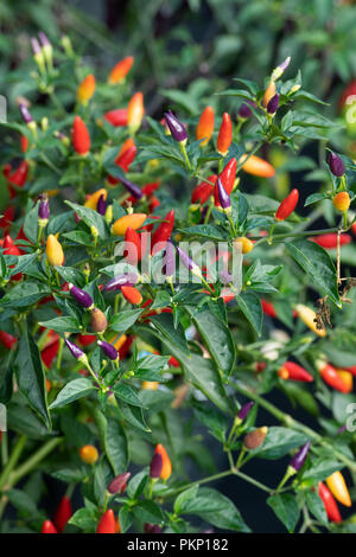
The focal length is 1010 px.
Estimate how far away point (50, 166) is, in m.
0.621
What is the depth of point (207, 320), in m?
0.502
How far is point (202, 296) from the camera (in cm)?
48.2
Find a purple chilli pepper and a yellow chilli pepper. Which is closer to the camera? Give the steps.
Purple chilli pepper: at (121, 282), depth ~ 46.8 cm
Yellow chilli pepper: at (338, 488), depth ~ 55.8 cm
Compare the depths: 46.8 < 55.8
Closer to the camera: purple chilli pepper
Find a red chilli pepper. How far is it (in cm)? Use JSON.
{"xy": [227, 180], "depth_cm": 49.0}
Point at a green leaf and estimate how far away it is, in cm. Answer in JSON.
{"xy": [31, 376], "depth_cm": 50.0}
